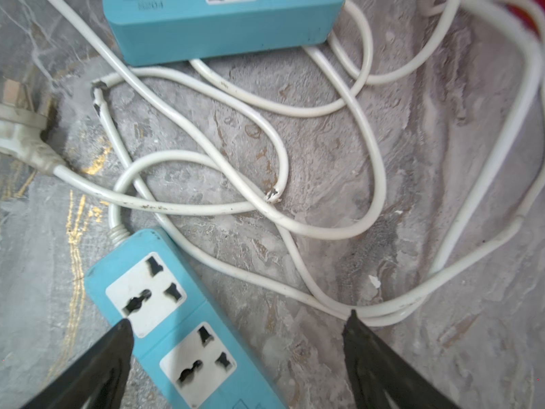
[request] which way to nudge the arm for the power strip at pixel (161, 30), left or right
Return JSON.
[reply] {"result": "left"}
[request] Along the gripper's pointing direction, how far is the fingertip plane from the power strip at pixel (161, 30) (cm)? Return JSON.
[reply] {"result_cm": 11}
